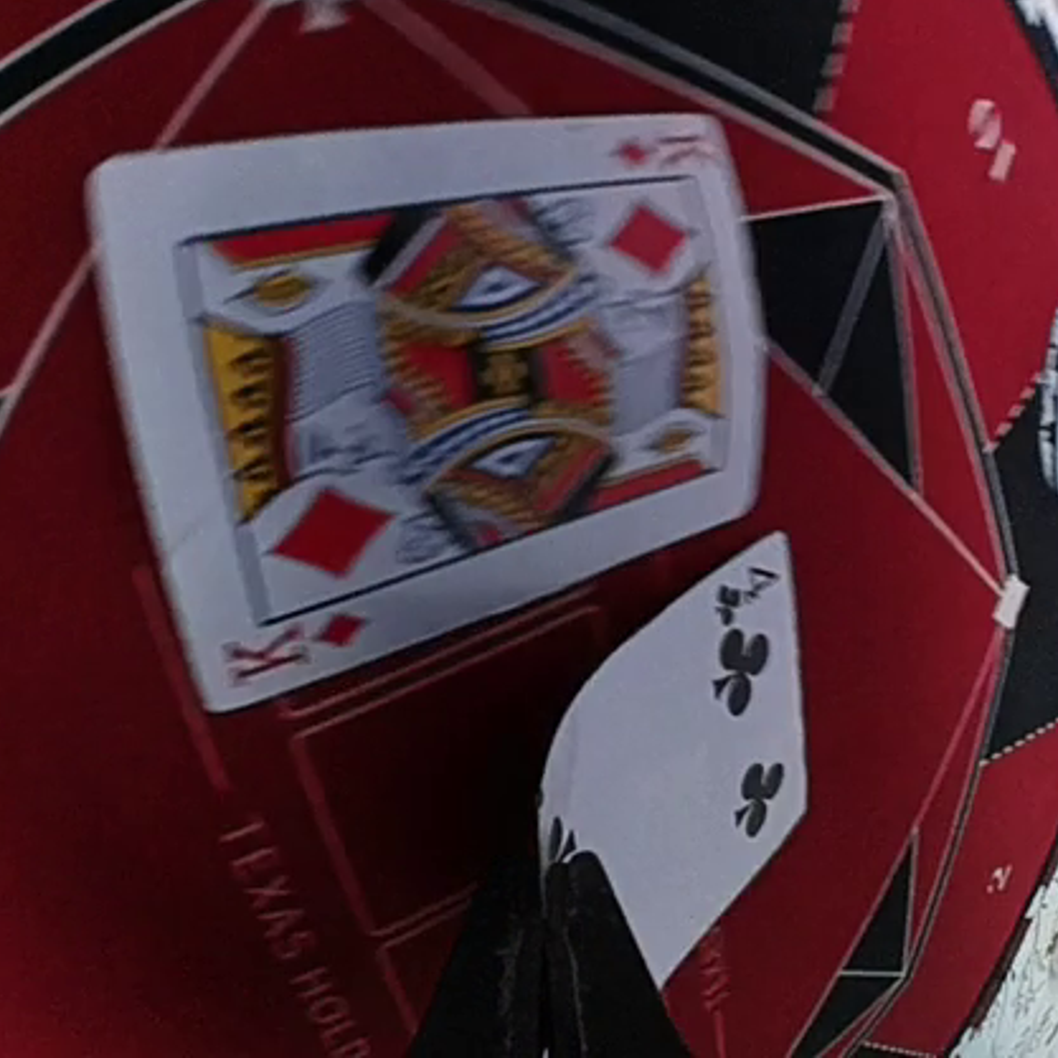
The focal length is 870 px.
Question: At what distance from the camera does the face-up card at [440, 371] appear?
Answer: It's 10 centimeters away.

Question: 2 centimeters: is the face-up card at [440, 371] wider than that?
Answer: Yes

